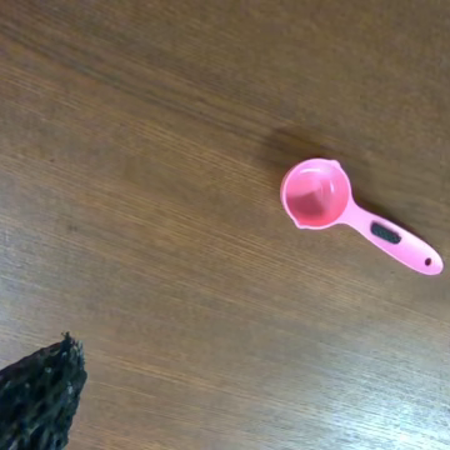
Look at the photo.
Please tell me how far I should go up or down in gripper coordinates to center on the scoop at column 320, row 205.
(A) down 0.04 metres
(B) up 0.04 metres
(A) down 0.04 metres
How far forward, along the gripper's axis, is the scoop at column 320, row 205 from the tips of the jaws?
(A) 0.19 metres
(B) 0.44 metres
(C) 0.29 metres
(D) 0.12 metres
(A) 0.19 metres
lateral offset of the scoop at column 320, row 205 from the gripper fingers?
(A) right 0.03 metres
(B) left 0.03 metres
(A) right 0.03 metres
